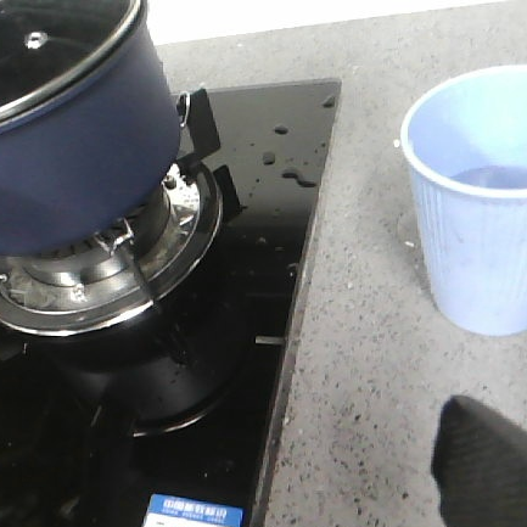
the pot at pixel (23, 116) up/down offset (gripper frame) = up: 4.6 centimetres
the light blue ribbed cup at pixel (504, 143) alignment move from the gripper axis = right: 13.5 centimetres and up: 3.2 centimetres
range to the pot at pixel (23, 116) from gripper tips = 20.1 centimetres
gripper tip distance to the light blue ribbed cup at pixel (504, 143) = 23.2 centimetres
